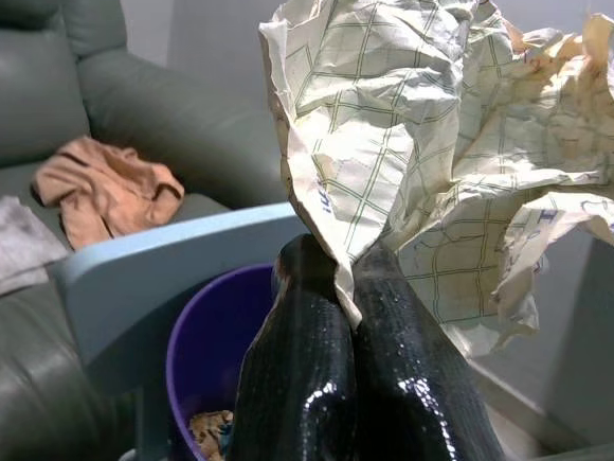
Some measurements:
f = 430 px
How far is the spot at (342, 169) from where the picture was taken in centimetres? 9.8 cm.
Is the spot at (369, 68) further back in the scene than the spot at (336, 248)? Yes.
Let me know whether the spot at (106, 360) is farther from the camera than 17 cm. Yes.
